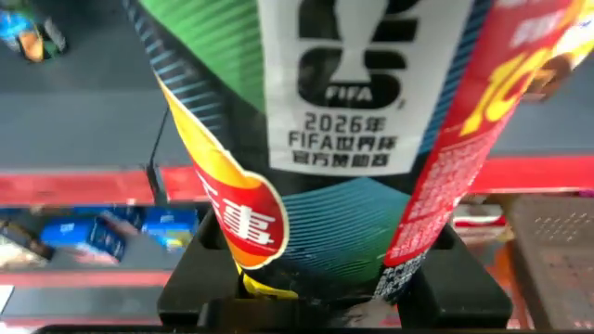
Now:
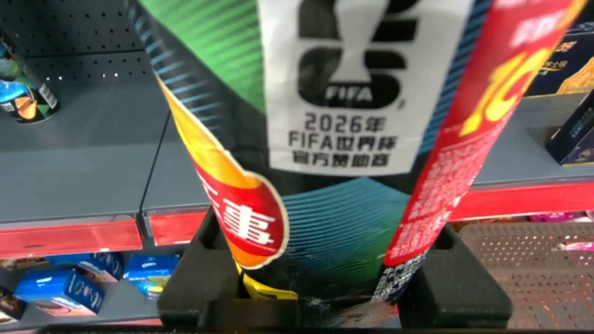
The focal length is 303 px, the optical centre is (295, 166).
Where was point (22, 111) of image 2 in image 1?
[27, 49]
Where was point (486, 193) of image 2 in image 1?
[552, 160]
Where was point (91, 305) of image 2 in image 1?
[114, 253]
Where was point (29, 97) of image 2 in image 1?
[33, 33]
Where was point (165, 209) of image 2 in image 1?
[178, 160]
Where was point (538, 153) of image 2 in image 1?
out of view
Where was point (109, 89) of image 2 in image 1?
[119, 30]
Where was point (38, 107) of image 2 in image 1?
[44, 45]
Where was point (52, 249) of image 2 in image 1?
[63, 198]
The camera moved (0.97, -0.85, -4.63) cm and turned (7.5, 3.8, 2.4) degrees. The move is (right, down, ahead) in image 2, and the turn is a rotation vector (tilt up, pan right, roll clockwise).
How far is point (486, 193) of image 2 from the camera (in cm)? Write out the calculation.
Match in image 1: (552, 160)
Lens distortion: small
Corrected for the turn = (552, 160) rotated by (-7.5, -3.8, -2.4) degrees = (520, 189)
Disparity in x = 520 - 486 = 34 px
Pixels from centre = 520 - 295 = 225 px
Depth = (focal length × move right - pixels from centre × move ahead) / disparity = (303 × 0.97 - 225 × (-4.63)) / 34 = (293.91 - (-1041.75)) / 34 = 1335.66 / 34 = 39.3 cm
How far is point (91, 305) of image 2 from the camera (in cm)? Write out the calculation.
Match in image 1: (114, 253)
Lens distortion: small
Corrected for the turn = (114, 253) rotated by (-7.5, -3.8, -2.4) degrees = (80, 312)
Disparity in x = 80 - 91 = -11 px
Pixels from centre = 80 - 295 = -215 px
Depth = (focal length × move right - pixels from centre × move ahead) / disparity = (303 × 0.97 - (-215) × (-4.63)) / (-11) = (293.91 - 995.45) / (-11) = -701.54 / (-11) = 63.8 cm
